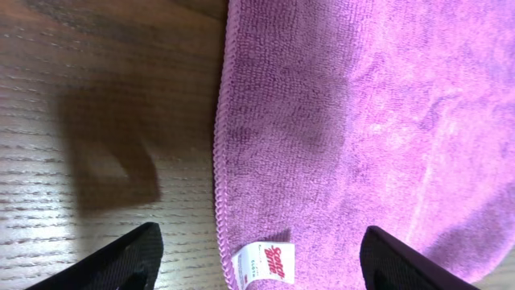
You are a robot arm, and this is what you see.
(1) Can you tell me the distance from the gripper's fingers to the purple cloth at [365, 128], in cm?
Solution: 9.2
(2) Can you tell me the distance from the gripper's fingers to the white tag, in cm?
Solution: 4.1
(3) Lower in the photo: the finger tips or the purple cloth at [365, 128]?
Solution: the finger tips
